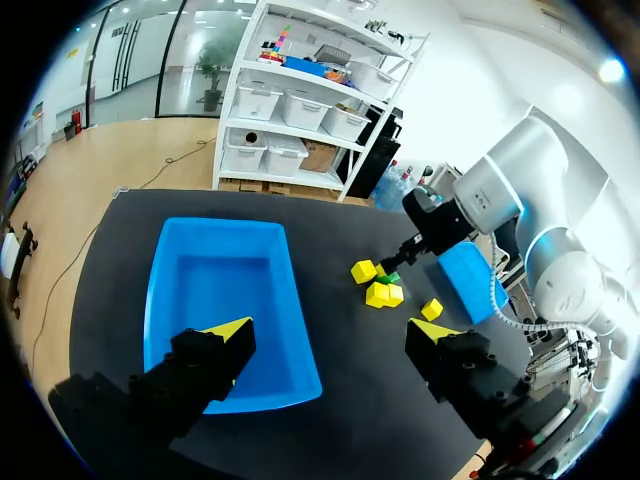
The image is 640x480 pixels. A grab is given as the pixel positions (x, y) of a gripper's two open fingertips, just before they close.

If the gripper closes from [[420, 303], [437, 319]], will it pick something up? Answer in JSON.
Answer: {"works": true}

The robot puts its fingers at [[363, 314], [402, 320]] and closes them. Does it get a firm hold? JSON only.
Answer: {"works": false, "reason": "misses"}

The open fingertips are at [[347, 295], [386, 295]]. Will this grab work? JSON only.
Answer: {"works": false, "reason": "finger_hits_object"}

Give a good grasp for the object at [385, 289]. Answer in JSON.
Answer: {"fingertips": [[363, 299], [400, 305]]}

